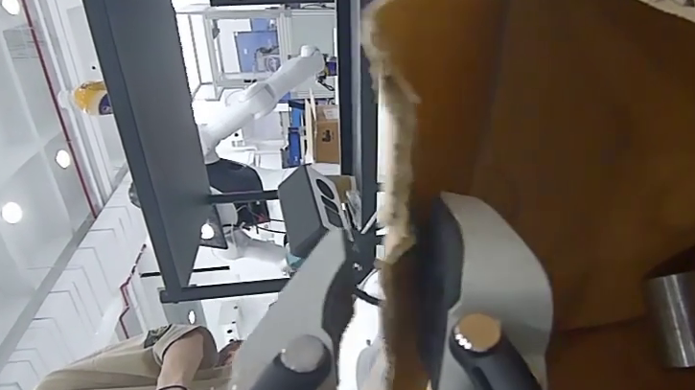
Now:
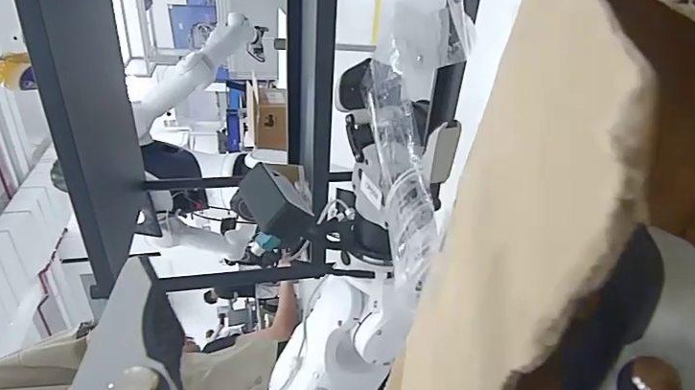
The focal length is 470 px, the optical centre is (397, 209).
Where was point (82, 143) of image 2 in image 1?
[152, 161]
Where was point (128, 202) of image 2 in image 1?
[194, 215]
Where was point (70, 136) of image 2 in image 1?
[141, 155]
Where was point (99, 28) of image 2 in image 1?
[165, 55]
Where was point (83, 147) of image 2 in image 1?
[153, 165]
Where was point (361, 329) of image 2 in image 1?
hidden
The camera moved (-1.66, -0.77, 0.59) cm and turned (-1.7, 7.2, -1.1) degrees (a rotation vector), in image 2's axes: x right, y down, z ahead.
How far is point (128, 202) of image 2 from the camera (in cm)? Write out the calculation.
In image 1: (194, 215)
Lens distortion: small
Without the rotation = (194, 215) rotated by (1.7, -7.2, 1.1) degrees = (119, 196)
Parallax in x = 119 − 128 = -9 px, too small to triangulate
Depth ≈ 79.9 cm
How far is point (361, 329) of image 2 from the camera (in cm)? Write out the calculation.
In image 1: hidden, so can't triangulate
Depth ≈ 45.3 cm
